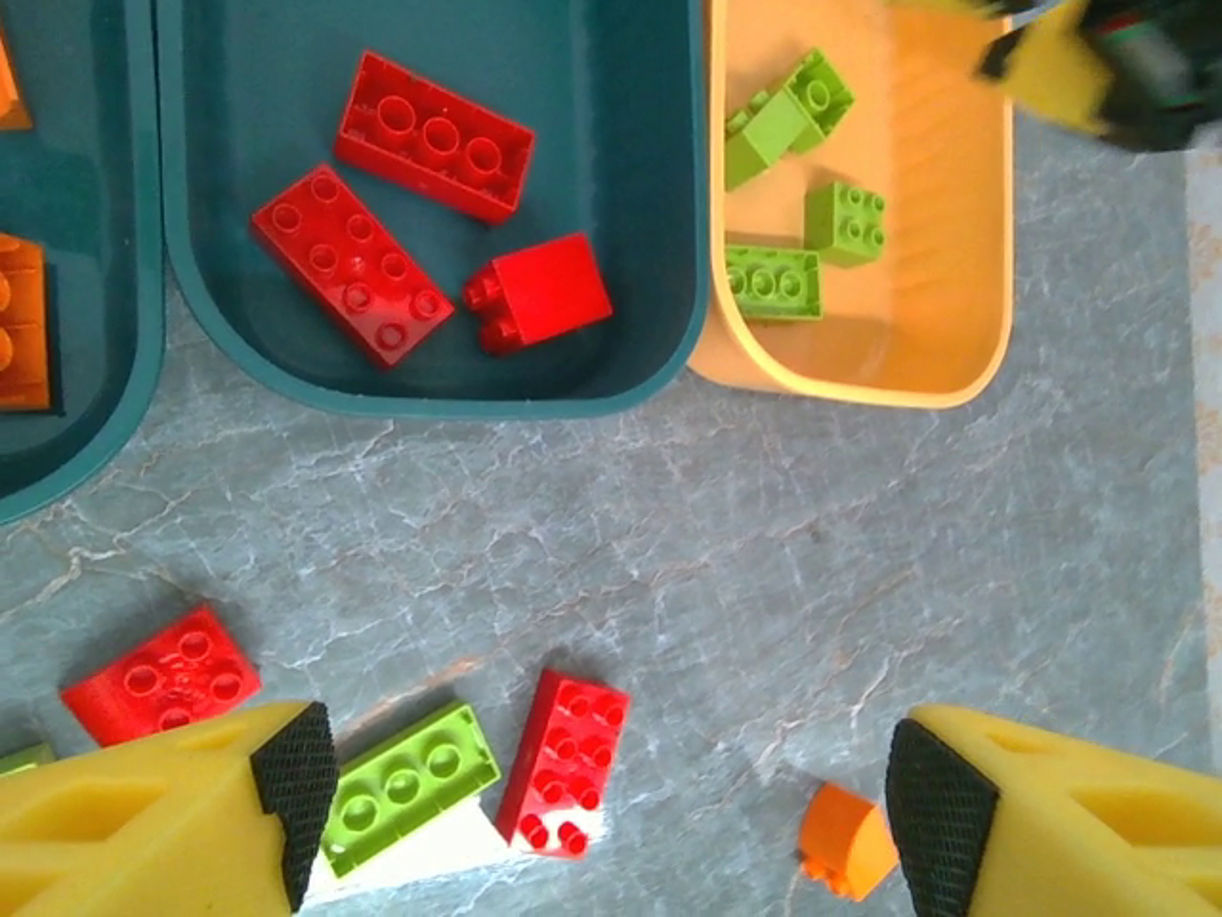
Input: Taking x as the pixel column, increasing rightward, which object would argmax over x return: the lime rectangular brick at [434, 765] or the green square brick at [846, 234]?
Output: the green square brick
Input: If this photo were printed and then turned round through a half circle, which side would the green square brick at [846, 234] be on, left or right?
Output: left
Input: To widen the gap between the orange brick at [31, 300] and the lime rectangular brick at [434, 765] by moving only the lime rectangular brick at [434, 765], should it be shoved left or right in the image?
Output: right
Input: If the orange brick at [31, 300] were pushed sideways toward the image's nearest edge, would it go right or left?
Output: left
